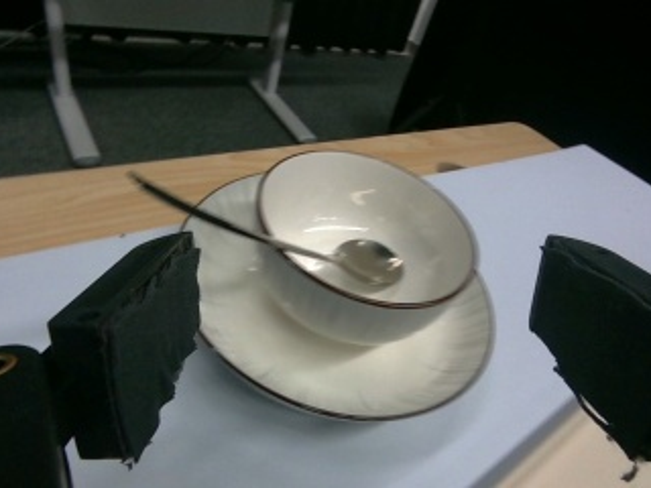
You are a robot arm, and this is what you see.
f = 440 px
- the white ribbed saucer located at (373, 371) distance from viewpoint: 23 centimeters.
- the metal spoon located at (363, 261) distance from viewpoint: 25 centimeters.
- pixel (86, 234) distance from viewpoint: 28 centimeters.
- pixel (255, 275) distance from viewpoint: 26 centimeters.
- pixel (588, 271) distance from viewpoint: 8 centimeters.
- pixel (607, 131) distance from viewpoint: 110 centimeters.
